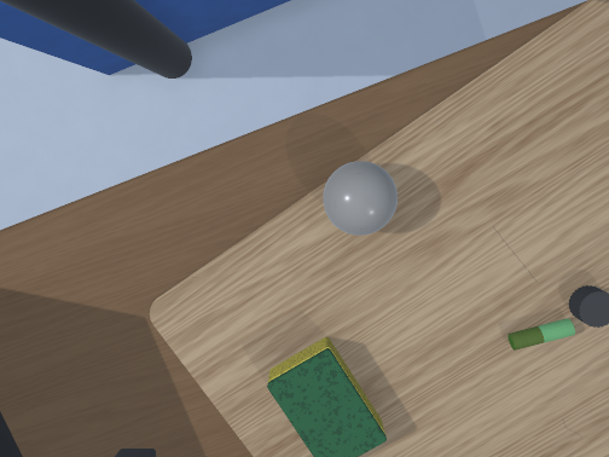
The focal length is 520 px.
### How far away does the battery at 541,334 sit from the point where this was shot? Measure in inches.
17.2 inches

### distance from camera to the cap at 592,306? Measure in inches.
16.8 inches

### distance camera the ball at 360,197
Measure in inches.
14.8 inches

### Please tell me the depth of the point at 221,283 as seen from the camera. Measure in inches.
17.5 inches

